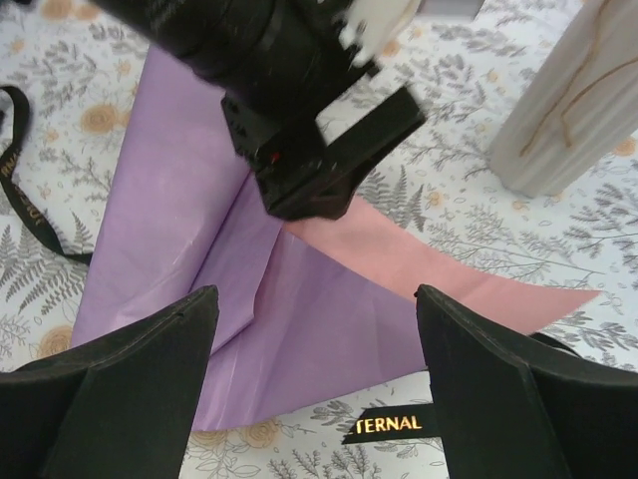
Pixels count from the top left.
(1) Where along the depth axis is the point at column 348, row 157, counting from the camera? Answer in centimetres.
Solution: Around 20.4 cm.
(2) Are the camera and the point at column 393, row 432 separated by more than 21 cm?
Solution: Yes.
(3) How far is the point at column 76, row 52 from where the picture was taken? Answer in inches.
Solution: Around 17.6 in.
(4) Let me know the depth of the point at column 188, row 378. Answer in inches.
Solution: Around 4.6 in.
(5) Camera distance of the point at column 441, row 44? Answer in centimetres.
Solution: Around 43.3 cm.
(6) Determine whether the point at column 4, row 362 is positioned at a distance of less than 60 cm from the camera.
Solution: Yes.
